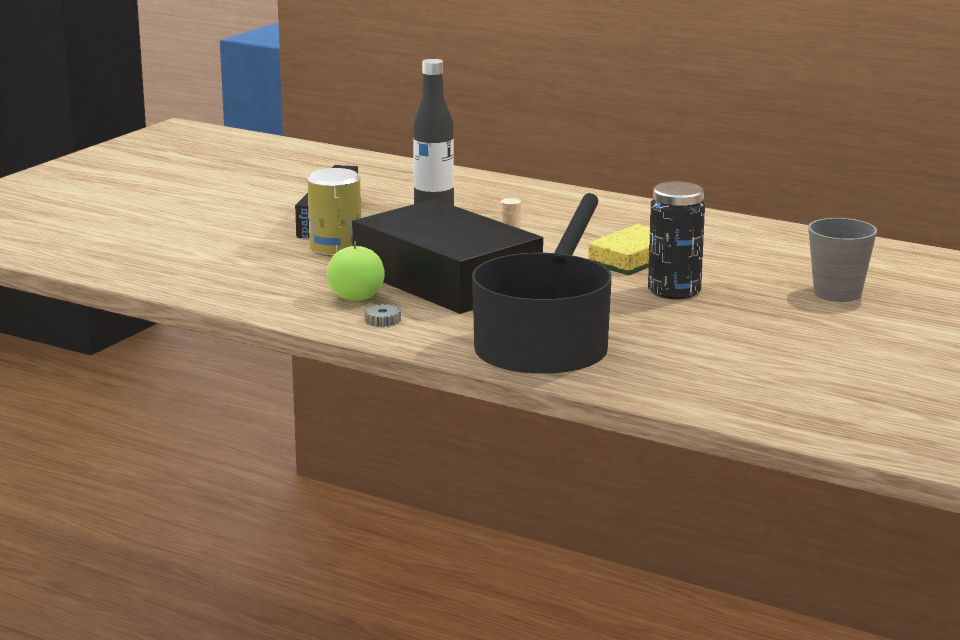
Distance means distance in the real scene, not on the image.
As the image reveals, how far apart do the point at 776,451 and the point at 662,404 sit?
6.33 inches

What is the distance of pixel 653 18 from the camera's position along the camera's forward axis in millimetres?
3133

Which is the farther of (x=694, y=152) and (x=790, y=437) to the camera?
(x=694, y=152)

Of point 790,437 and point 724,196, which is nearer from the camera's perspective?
point 790,437

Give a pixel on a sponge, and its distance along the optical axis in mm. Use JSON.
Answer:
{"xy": [622, 250], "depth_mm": 2533}

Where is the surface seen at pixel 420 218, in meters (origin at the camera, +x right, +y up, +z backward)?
(-0.081, 0.139, -2.532)

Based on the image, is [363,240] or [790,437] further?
[363,240]

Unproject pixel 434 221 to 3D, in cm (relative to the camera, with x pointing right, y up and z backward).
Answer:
(-6.2, 13.4, -252.0)

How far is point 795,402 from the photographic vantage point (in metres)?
2.13

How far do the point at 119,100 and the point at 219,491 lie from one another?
1111mm

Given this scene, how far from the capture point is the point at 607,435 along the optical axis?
3.45 meters

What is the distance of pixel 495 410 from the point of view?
11.705 ft

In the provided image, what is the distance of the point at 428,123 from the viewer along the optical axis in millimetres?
2722

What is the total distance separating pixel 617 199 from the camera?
2.85 m

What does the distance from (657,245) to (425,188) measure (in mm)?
468

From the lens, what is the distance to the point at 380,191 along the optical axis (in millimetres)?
2893

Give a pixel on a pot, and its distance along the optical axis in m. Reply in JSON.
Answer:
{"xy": [543, 322], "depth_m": 2.186}

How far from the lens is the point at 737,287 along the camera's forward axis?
2.49 metres

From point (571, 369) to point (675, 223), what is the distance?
0.30m
